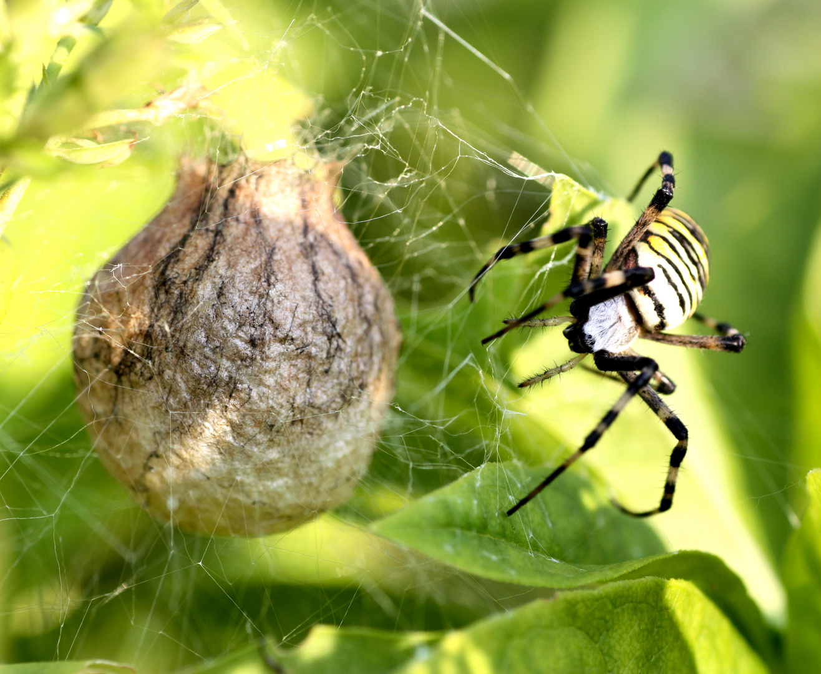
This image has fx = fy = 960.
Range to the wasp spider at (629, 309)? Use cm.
8.5

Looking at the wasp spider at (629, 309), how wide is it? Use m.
0.024

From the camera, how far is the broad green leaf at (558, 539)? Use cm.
6.8

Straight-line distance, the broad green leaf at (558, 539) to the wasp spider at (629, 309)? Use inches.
1.0

